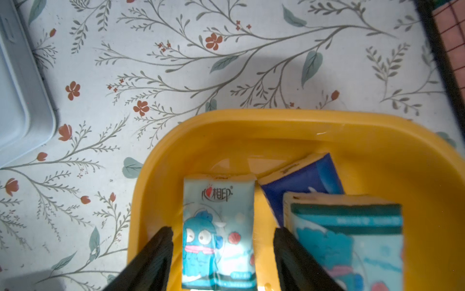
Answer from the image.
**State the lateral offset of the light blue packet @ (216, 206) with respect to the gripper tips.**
Left 7 mm

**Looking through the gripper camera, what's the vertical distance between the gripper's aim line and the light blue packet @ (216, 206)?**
Up 7 mm

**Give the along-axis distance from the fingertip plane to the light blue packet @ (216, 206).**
14 mm

